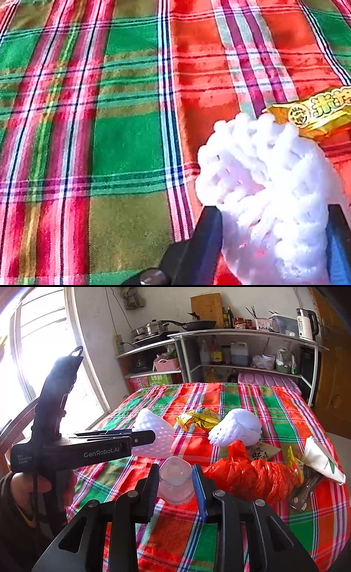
In this image, the depth of the spot at pixel <131, 145> is roughly 194 mm.
The estimated depth of the spot at pixel <124, 202> from the camera is 170 mm.
Comparing the spot at pixel <76, 254> with the spot at pixel <328, 81>, the nearer to the camera is the spot at pixel <76, 254>.
The image puts the spot at pixel <59, 262> at a depth of 149 mm.
The distance from the camera to the spot at pixel <89, 264> comes out to 148 mm.
The spot at pixel <228, 210> appears at a camera distance of 115 mm.
From the spot at pixel <124, 202> to the spot at pixel <228, 210> it is 71 mm.
A straight line from the spot at pixel <76, 254> to the spot at pixel <59, 262> would be 10 mm long.
